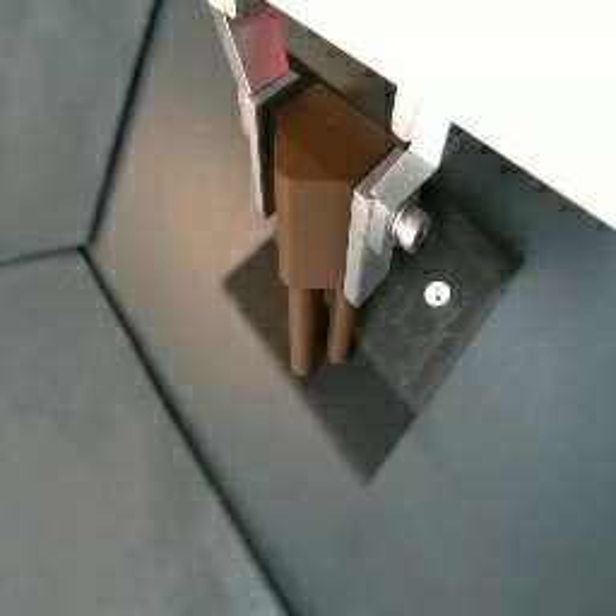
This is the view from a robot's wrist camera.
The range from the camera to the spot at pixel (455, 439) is 0.20 m.
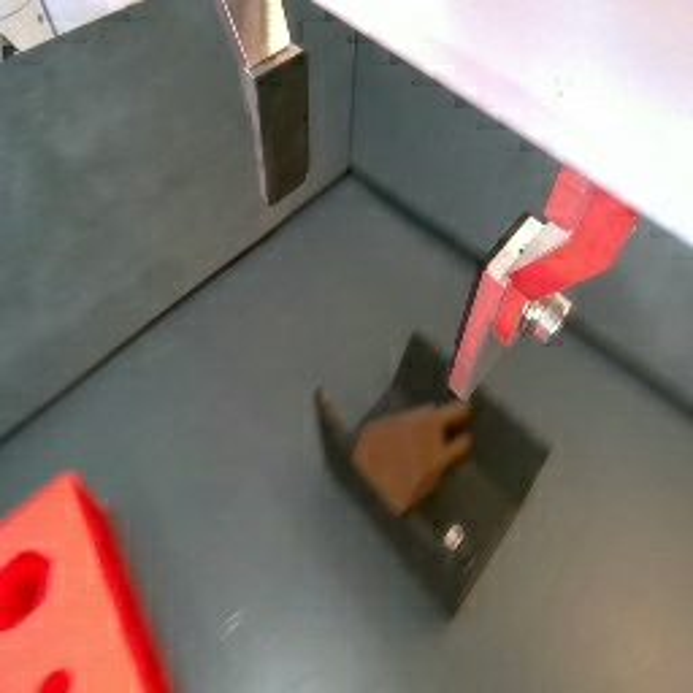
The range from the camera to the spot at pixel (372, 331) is 0.40 m.
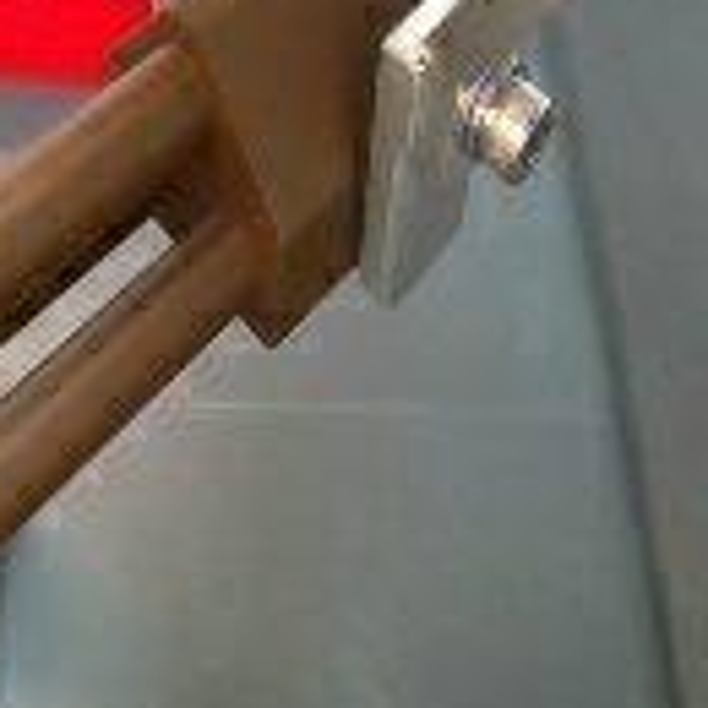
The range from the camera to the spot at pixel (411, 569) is 0.28 m.
